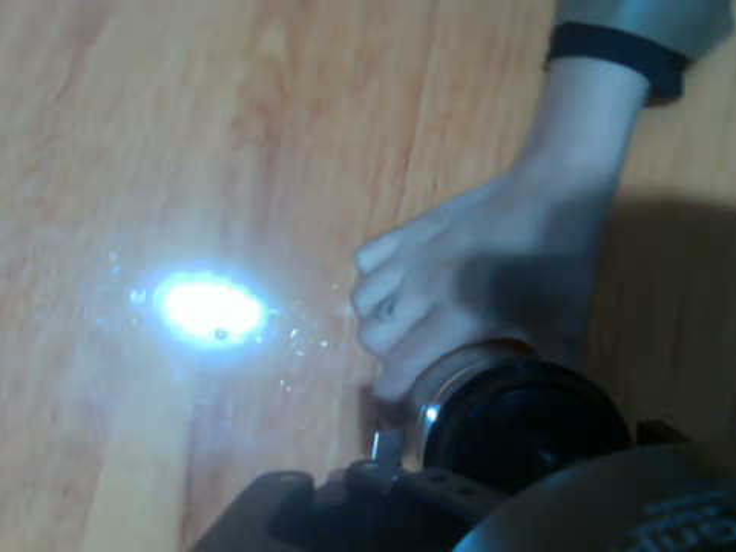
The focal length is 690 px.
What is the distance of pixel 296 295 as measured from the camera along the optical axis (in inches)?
12.36

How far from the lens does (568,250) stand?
10.95 inches

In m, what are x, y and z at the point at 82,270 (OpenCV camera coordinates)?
(-0.124, -0.002, 0.309)

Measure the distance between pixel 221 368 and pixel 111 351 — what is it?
0.156ft

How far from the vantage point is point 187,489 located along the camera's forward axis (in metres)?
0.308

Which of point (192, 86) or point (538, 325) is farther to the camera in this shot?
point (192, 86)

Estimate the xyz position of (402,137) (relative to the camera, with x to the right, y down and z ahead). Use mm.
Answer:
(16, -64, 320)

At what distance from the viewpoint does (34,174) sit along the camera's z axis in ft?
1.017

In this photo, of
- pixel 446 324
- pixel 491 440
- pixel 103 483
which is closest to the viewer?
pixel 491 440

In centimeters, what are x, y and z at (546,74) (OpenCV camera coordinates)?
(8.4, -9.5, 32.5)

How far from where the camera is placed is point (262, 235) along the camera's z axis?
1.031 feet

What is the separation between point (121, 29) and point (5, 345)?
0.482ft

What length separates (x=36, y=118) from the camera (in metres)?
0.311

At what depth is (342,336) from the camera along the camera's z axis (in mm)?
314

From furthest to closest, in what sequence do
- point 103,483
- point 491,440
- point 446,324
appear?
point 103,483
point 446,324
point 491,440

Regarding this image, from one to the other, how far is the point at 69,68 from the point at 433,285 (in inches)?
7.36

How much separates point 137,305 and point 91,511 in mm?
90

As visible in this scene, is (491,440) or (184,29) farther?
(184,29)

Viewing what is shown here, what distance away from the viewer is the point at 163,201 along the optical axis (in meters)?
0.313

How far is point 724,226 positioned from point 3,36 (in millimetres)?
340

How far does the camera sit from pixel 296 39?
1.048ft

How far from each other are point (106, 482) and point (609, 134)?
0.846 ft

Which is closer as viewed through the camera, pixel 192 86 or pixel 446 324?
pixel 446 324
